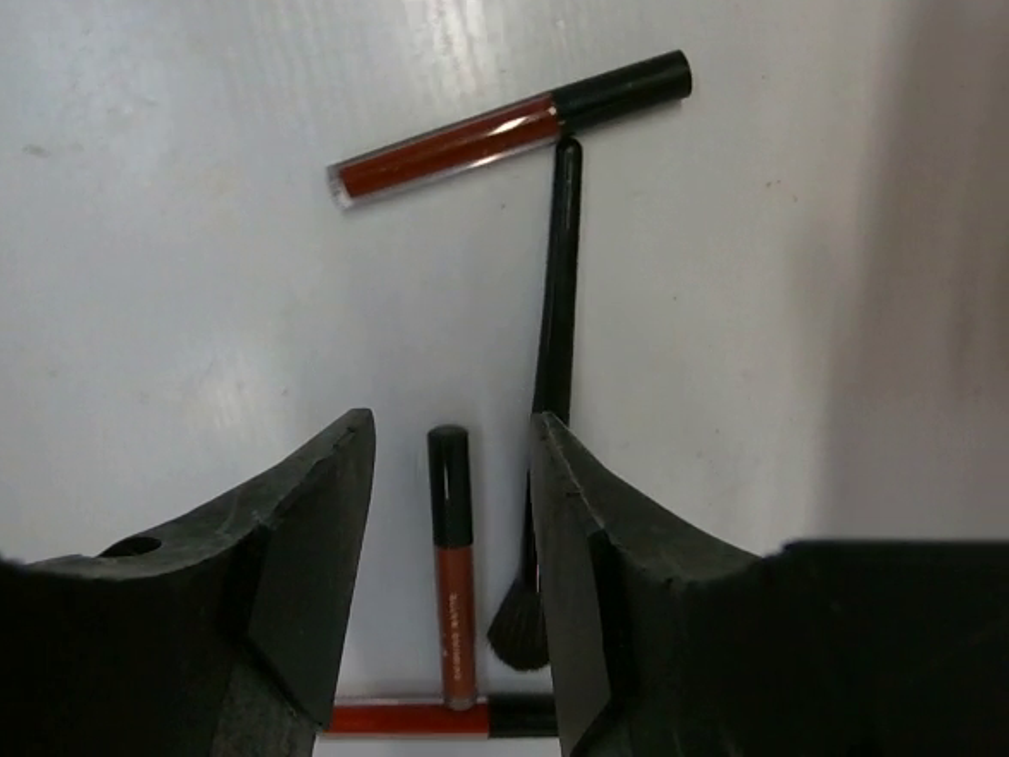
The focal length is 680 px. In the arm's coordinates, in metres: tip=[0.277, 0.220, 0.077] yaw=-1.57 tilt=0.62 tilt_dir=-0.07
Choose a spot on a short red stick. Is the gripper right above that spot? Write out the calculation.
Short red stick: at (453, 586)
Spot straight below the gripper: (447, 350)
Gap right in the image ~ 0.002 m
Gap up in the image ~ -0.078 m
Image right, in the arm's axes = (cos(yaw), sin(yaw)) = (cos(-1.57), sin(-1.57)) = (0.001, -1.000)
Image up, in the arm's axes = (-sin(yaw), cos(yaw)) = (1.000, 0.001)
Move = gap right * image right + gap up * image up = 0.002 * (0.001, -1.000) + (-0.078) * (1.000, 0.001) = (-0.078, -0.002) m
Goal = tip + move = (0.277, 0.220) + (-0.078, -0.002) = (0.199, 0.218) m
Distance to move = sqrt((-0.078)**2 + (-0.002)**2) = 0.078 m
Lined up (within 0.02 m)? 0.078 >= 0.02, so no
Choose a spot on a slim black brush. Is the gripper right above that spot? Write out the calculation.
Slim black brush: at (555, 294)
Spot straight below the gripper: (447, 350)
Gap right in the image ~ 0.033 m
Gap up in the image ~ 0.019 m
Image right, in the arm's axes = (cos(yaw), sin(yaw)) = (cos(-1.57), sin(-1.57)) = (0.001, -1.000)
Image up, in the arm's axes = (-sin(yaw), cos(yaw)) = (1.000, 0.001)
Move = gap right * image right + gap up * image up = 0.033 * (0.001, -1.000) + 0.019 * (1.000, 0.001) = (0.019, -0.033) m
Goal = tip + move = (0.277, 0.220) + (0.019, -0.033) = (0.296, 0.187) m
Distance to move = sqrt(0.019**2 + (-0.033)**2) = 0.038 m
Lined up (within 0.02 m)? 0.038 >= 0.02, so no
